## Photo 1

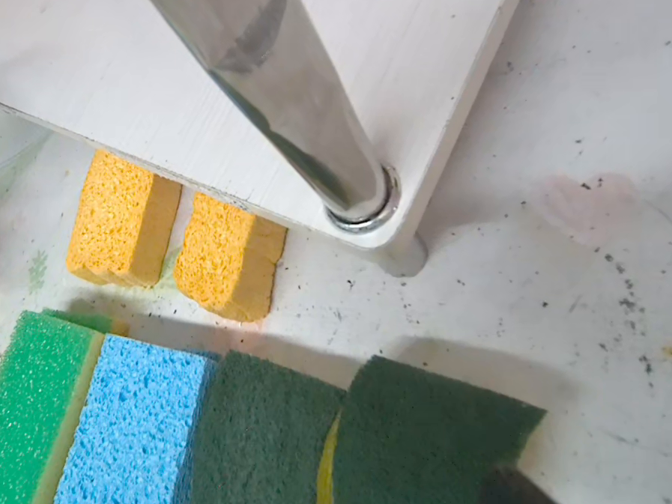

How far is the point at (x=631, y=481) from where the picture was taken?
21 cm
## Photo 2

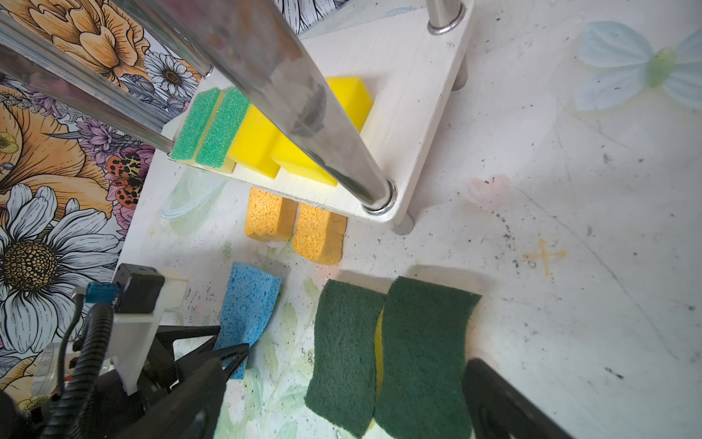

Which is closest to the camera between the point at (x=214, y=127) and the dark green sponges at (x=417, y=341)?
The dark green sponges at (x=417, y=341)
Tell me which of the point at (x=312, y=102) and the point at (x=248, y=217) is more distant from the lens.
The point at (x=248, y=217)
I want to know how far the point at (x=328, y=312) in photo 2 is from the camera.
24 cm
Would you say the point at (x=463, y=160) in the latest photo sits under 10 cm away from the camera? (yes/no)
No
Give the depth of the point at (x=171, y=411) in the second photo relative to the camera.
7 cm
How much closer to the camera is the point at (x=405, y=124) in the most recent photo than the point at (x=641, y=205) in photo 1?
3 cm
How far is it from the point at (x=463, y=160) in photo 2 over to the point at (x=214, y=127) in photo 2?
33 cm
